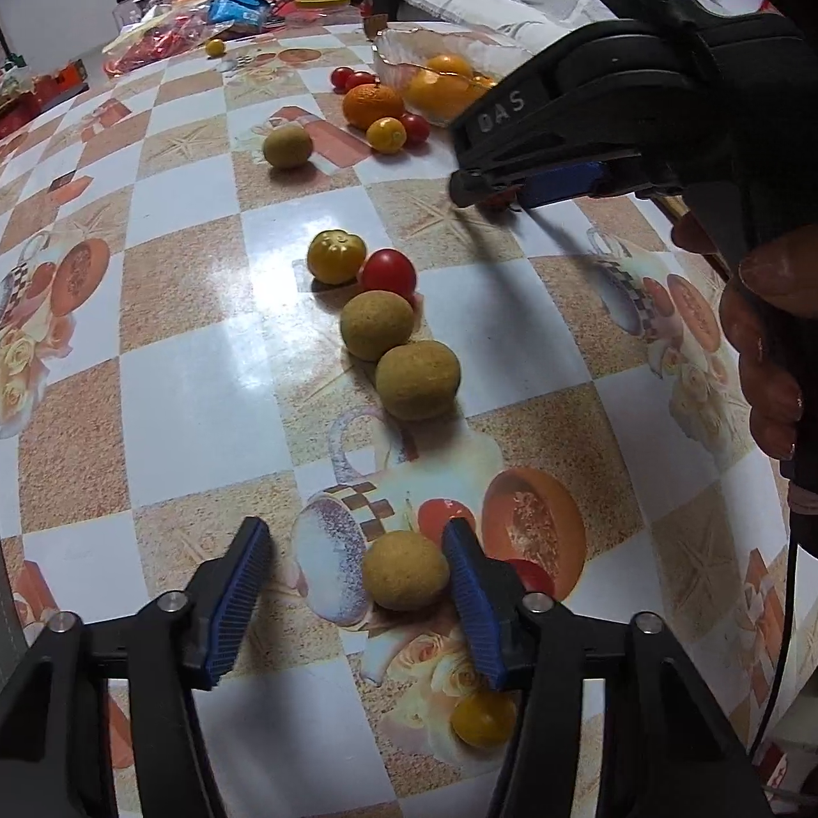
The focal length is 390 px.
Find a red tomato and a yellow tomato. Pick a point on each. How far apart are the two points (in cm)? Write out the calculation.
Red tomato: pixel (389, 271), depth ≈ 13.8 cm
Yellow tomato: pixel (336, 254), depth ≈ 14.0 cm
Difference across the image ≈ 2.1 cm
Depth difference = 14.0 - 13.8 = 0.2 cm
Distance = √(difference across the image² + depth difference²) = √(2.1² + 0.2²) = 2.1 cm
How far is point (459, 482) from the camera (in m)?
0.132
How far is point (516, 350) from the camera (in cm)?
14.9
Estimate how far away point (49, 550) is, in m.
0.120
